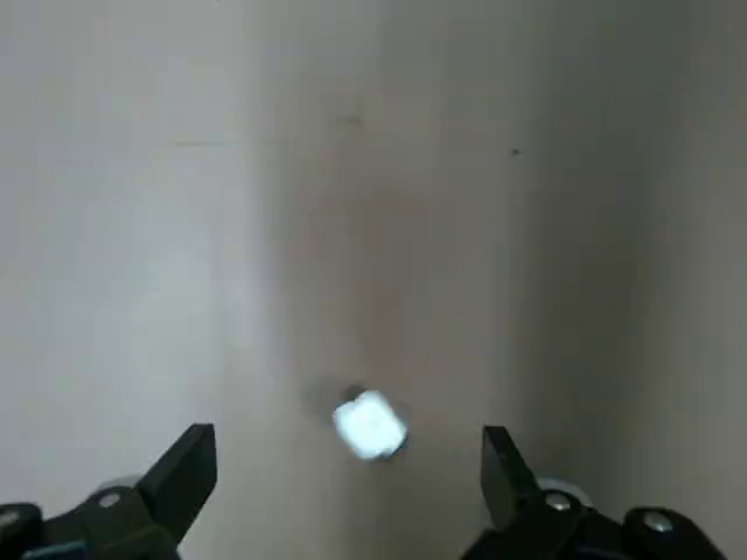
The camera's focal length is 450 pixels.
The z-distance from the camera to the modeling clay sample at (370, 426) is 30 cm.
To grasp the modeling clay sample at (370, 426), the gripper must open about 4 cm.
